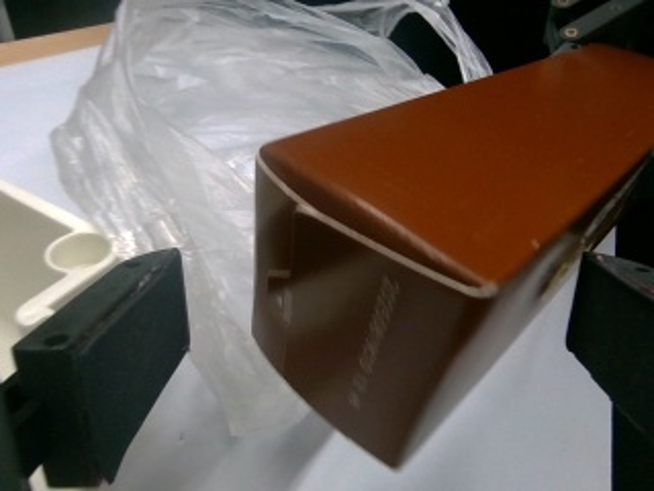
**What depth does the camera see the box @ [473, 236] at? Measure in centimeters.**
7.4

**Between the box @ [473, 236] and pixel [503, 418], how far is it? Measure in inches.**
6.3

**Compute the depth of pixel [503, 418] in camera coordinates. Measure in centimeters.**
20.0

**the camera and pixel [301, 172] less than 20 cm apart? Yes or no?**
yes

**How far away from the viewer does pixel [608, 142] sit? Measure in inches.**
4.4

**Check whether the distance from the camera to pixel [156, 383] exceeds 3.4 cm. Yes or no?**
yes

